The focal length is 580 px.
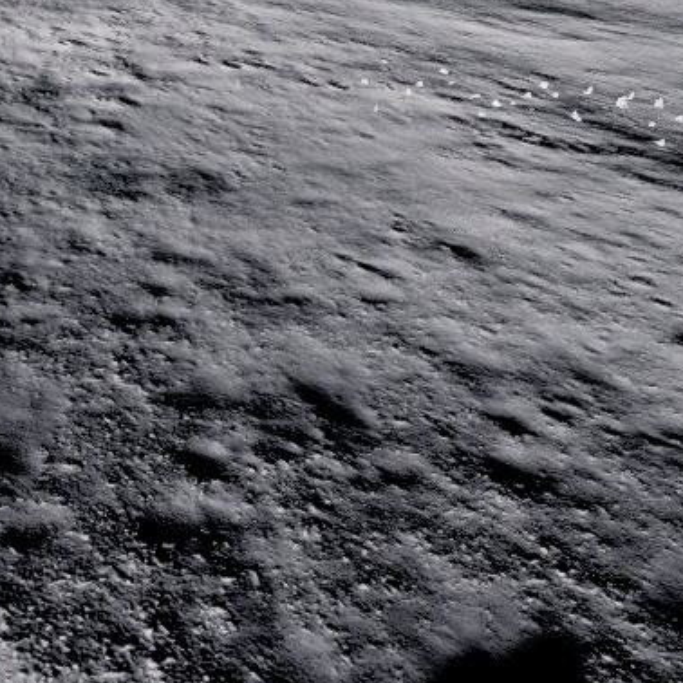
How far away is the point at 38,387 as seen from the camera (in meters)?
7.09

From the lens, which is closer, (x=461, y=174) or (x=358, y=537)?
(x=358, y=537)

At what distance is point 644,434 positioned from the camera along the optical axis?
8230mm

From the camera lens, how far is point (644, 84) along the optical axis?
24865 mm

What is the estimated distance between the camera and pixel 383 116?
18612 millimetres

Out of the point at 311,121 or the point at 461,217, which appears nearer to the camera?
the point at 461,217

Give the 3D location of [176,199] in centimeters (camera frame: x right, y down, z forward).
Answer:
(-360, -298, 1261)

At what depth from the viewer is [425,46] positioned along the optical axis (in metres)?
26.5

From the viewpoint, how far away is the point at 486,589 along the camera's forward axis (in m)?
5.61

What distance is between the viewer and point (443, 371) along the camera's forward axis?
877cm

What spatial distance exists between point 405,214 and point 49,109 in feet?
35.1

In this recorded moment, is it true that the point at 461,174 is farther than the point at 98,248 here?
Yes

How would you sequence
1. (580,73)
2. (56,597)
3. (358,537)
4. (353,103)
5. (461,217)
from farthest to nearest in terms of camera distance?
(580,73) > (353,103) > (461,217) > (358,537) > (56,597)

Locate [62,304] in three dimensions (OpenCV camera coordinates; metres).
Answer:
(-4.39, -0.56, 8.77)

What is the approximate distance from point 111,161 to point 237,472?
410 inches

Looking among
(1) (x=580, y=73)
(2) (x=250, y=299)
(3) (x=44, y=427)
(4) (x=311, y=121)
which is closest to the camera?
(3) (x=44, y=427)

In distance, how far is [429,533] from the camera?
20.0 feet

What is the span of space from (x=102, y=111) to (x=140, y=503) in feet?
47.1

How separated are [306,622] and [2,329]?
243 inches

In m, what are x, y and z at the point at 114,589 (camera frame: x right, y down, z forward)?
(-2.10, 2.30, 4.89)

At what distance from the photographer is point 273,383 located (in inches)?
311

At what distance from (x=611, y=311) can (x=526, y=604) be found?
6.77m

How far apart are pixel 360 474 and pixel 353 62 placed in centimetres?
2026
